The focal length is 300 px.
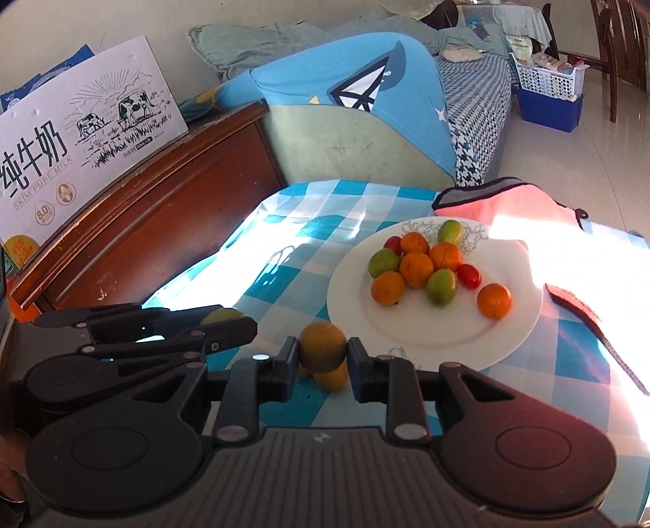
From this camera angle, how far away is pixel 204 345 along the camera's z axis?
0.481 ft

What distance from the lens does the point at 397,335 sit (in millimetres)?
244

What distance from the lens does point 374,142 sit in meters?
0.42

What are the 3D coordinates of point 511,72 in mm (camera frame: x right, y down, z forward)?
(1057, -1112, 1148)

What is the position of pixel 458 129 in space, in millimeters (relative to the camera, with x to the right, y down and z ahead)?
(225, -234, 418)

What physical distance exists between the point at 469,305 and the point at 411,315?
0.05 metres

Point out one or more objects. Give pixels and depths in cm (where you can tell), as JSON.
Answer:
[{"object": "pink cloth", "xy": [508, 202], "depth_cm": 30.0}, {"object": "green fruit", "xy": [224, 315]}, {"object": "milk carton box", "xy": [77, 137], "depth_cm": 28.6}, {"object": "dark wooden board", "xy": [142, 227], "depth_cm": 36.2}, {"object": "brown-yellow fruit", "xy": [323, 347], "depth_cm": 13.7}, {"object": "white plate", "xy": [516, 325], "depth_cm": 20.2}]

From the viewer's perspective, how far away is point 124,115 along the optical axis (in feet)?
1.10

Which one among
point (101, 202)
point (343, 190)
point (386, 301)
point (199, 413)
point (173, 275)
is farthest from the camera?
point (343, 190)

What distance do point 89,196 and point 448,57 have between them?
5.269ft

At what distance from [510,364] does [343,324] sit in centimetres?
14.7

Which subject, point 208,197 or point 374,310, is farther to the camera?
point 208,197

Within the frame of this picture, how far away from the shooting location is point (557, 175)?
34.26 inches

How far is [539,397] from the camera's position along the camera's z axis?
0.17 meters

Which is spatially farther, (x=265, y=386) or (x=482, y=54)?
(x=482, y=54)

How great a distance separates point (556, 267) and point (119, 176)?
1.793ft

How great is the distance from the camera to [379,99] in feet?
1.19

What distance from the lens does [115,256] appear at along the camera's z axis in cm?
33.6
